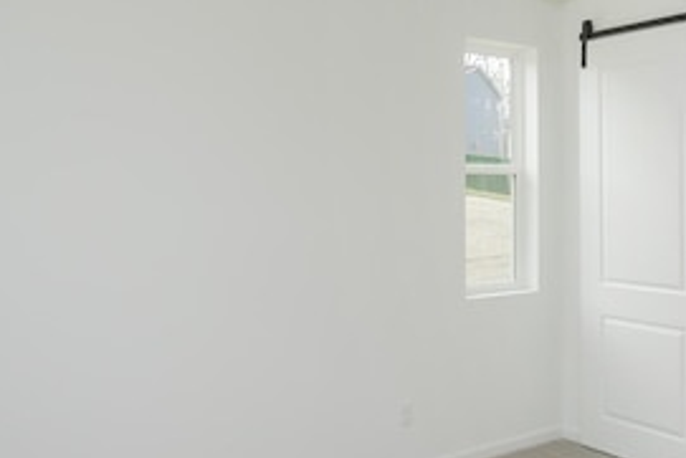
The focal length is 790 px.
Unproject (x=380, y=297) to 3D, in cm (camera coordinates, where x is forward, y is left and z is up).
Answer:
(404, -21, -34)

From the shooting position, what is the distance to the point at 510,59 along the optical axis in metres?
4.61

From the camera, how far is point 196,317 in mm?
3550

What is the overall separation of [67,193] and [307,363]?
1334 mm

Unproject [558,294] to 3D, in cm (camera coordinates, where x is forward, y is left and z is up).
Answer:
(467, -130, -39)

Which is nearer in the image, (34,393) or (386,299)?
(34,393)

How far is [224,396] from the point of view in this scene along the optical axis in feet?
11.9

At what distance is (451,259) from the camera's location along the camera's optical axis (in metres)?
4.28

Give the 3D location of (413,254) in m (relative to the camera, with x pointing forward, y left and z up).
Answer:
(4.14, -0.38, -0.13)

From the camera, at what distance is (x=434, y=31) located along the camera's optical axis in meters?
4.14

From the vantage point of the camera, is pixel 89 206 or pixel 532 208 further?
pixel 532 208

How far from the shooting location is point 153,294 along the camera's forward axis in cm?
345

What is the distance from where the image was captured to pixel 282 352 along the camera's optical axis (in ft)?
12.4

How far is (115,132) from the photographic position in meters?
3.33

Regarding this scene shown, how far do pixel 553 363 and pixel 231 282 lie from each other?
2.12 meters

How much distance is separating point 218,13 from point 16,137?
99 centimetres

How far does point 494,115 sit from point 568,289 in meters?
1.13

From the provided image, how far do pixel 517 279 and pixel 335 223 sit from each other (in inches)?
53.7

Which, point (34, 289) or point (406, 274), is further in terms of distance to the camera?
point (406, 274)

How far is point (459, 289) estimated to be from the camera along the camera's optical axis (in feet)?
14.1

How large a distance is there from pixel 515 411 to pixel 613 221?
1.22m
